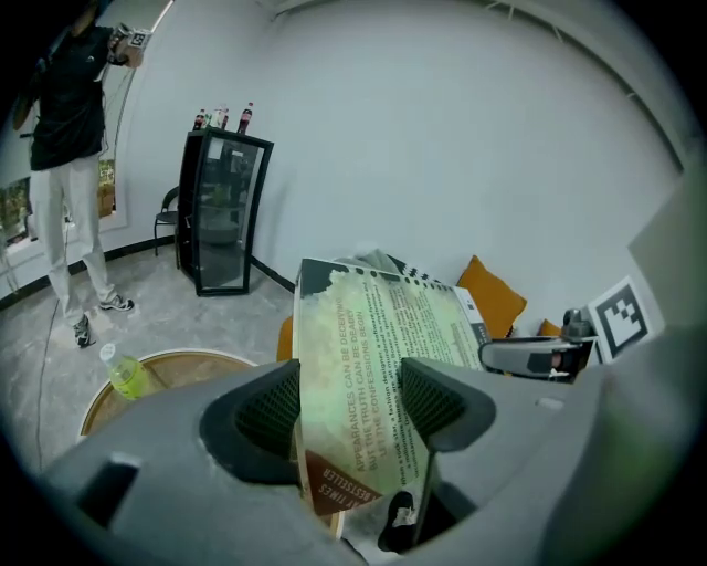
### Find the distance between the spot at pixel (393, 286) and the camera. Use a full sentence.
The estimated depth of the spot at pixel (393, 286) from the camera is 128 mm.

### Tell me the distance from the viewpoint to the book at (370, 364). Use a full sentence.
Seen from the camera, the book at (370, 364) lies at a depth of 96 mm.

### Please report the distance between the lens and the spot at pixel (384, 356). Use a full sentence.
From the lens, the spot at pixel (384, 356) is about 101 mm away.

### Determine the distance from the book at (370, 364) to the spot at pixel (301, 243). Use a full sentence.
The estimated distance from the spot at pixel (301, 243) to the book at (370, 364) is 1184 mm.

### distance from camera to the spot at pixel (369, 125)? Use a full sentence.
The spot at pixel (369, 125) is at a depth of 742 mm.

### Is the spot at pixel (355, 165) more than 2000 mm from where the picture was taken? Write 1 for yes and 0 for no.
0

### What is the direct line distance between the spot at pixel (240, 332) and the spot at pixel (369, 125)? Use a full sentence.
The spot at pixel (240, 332) and the spot at pixel (369, 125) sit about 1434 mm from each other.

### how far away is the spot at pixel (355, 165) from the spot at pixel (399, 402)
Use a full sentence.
The segment joining the spot at pixel (399, 402) and the spot at pixel (355, 165) has a length of 1059 mm.

